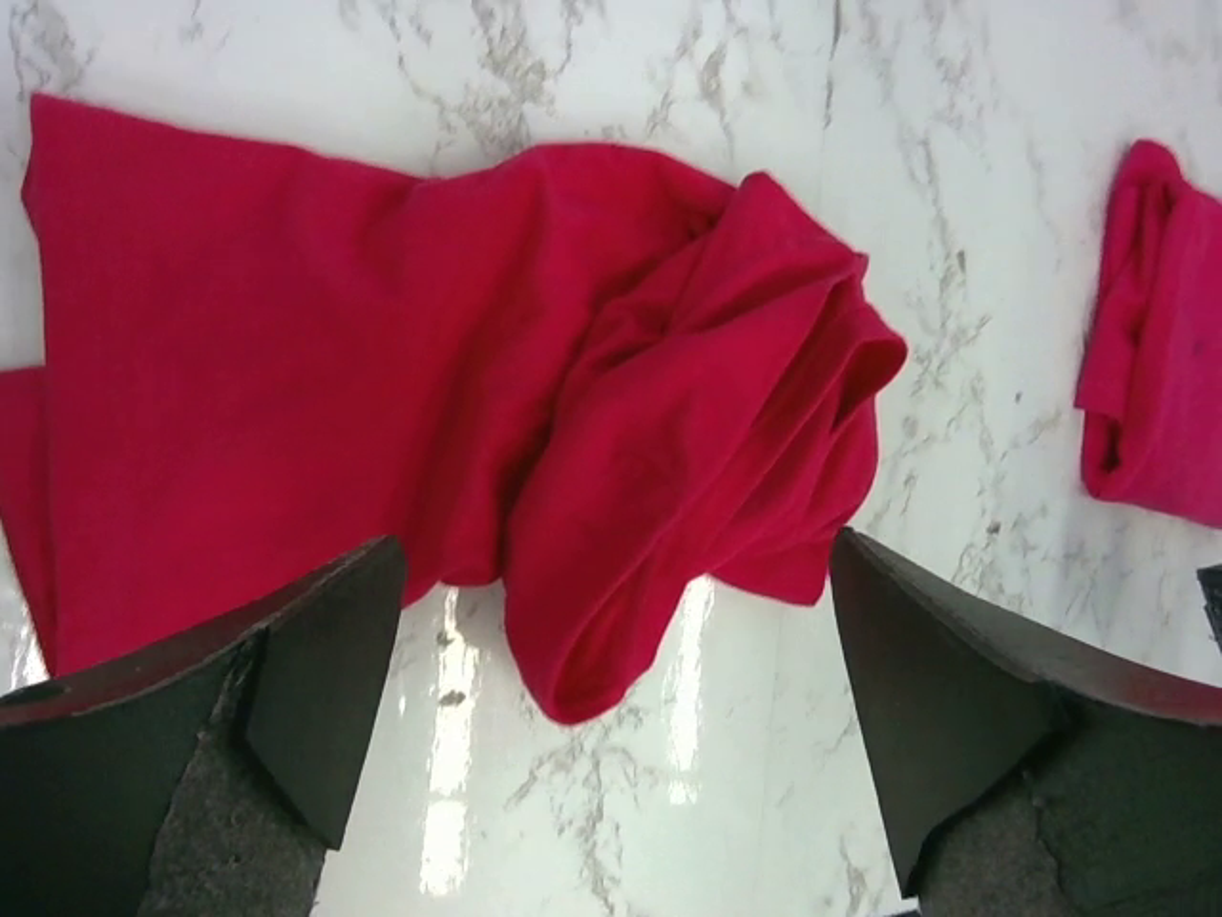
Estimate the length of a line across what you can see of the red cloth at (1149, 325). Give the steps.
Actual size ≈ 24.2 cm
Opposite edges: (1149, 142), (1149, 507)
Size in pixels = 507 − 142 = 365 px
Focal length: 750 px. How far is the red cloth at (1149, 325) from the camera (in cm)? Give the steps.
Distance = focal length × actual size ÷ size in pixels = 750 × 24.2 ÷ 365 = 49.7 cm
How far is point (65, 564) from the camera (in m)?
0.241
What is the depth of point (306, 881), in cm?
10.3
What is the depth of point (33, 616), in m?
0.239
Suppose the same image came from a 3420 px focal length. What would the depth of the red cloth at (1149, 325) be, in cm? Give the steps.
Distance = focal length × actual size ÷ size in pixels = 3420 × 24.2 ÷ 365 = 226.8 cm
